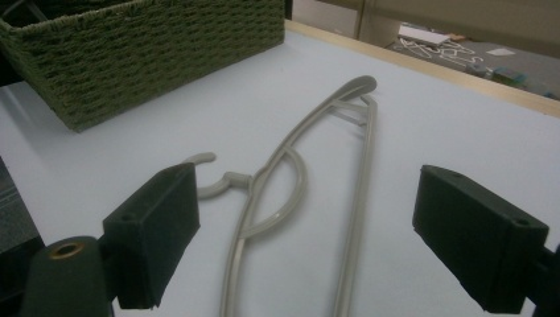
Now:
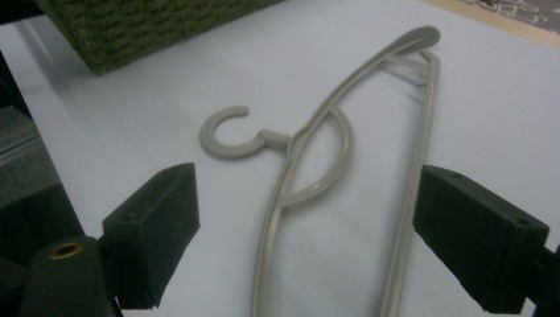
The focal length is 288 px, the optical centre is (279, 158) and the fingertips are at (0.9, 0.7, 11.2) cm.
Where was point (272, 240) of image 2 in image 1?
[237, 267]
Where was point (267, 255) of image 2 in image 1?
[233, 280]
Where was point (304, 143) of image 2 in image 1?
[264, 180]
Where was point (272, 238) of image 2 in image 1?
[237, 265]
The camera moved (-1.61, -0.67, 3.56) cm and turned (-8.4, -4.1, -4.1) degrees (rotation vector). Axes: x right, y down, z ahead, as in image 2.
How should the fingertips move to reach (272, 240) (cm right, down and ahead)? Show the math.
Same point in image 1: (237, 267)
Lens distortion: small
Corrected for the turn = (237, 267) rotated by (8.4, 4.1, 4.1) degrees = (253, 218)
Shift in y = 218 − 240 = -22 px
Pixels from centre = 218 − 158 = 60 px
Depth = (focal length × move down − pixels from centre × move ahead) ÷ shift = (288 × (-0.67) − 60 × 3.56) ÷ (-22) = (-192.96 − 213.6) ÷ (-22) = -406.56 ÷ (-22) = 18.5 cm
Right of the camera = (x − centre x) × depth ÷ focal length = (272 − 279) × 18.5 ÷ 288 = -0.4 cm
Down from the camera = (y − centre y) × depth ÷ focal length = (240 − 158) × 18.5 ÷ 288 = 5.3 cm
From the fingertips = (right, down, depth) − fingertips = (-0.4, 5.3, 18.5) − (0.9, 0.7, 11.2) = (-1.3, 4.6, 7.3) cm
Between the fingers? no
